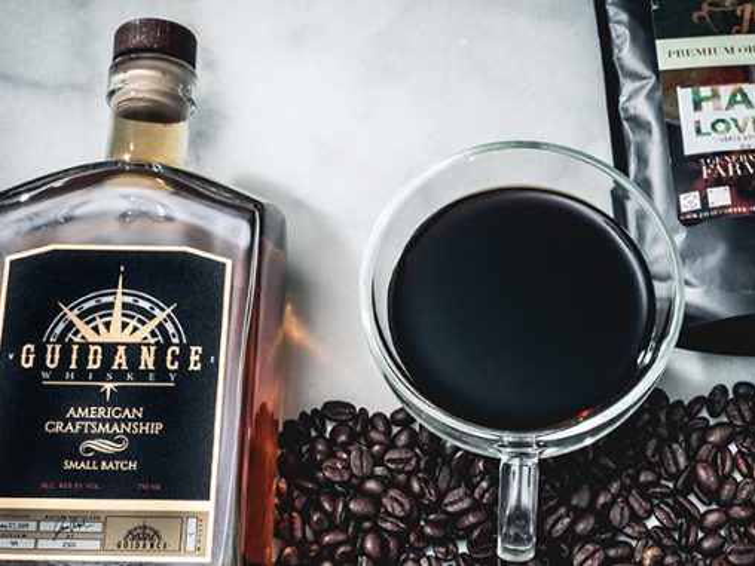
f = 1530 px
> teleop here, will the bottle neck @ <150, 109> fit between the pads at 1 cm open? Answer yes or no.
No.
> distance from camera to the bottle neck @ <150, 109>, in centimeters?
63
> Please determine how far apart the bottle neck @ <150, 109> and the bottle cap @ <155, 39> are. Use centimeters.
3
